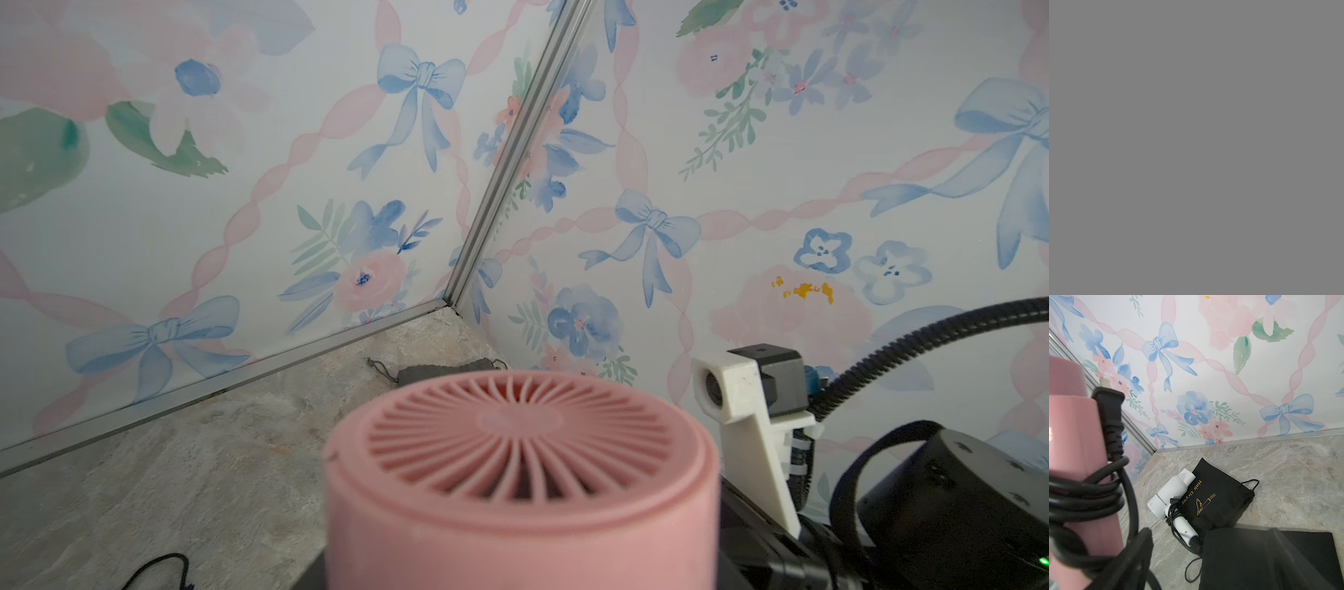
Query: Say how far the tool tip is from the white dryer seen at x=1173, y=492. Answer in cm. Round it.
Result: approx 45 cm
